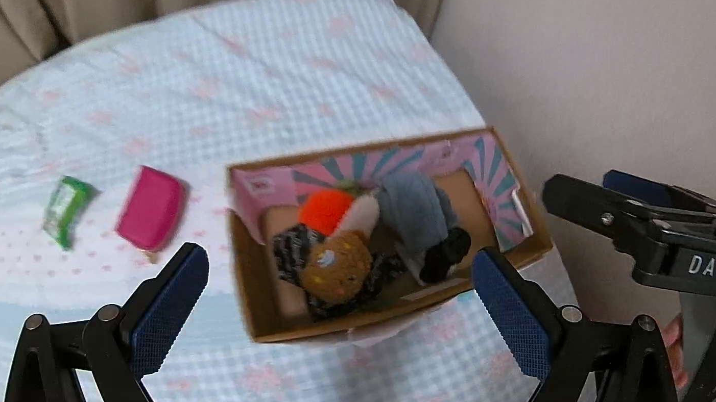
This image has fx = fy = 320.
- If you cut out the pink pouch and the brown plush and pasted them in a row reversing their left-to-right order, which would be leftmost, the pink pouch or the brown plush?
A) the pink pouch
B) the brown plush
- B)
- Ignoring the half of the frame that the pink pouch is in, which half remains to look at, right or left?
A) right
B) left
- A)
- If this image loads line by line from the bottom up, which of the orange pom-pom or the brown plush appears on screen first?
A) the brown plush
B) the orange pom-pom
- A)
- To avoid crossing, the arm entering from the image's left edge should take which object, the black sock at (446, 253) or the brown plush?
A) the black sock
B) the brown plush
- B)
